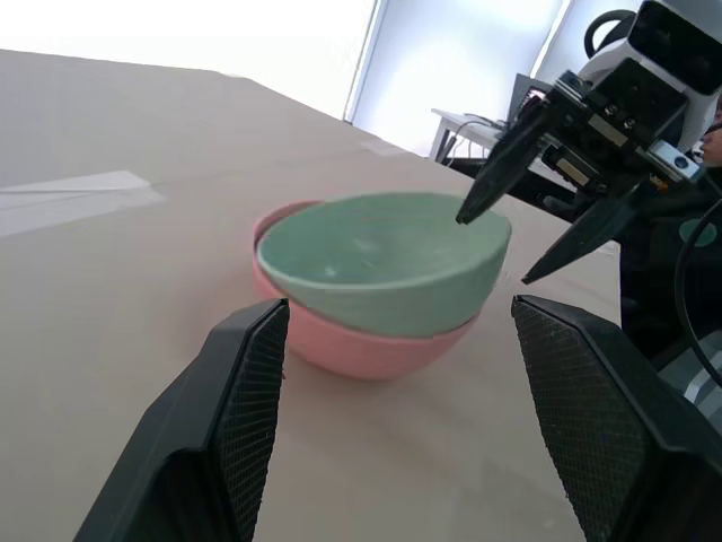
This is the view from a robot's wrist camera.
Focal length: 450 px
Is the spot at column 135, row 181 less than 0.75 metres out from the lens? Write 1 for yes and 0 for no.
1
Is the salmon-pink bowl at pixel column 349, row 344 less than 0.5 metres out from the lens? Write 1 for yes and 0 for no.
1
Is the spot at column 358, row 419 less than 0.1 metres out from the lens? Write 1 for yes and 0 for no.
0
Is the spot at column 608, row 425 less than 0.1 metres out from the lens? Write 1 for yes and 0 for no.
1
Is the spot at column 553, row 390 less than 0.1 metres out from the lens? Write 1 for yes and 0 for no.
1
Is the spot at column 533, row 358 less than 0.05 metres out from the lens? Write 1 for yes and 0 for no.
0
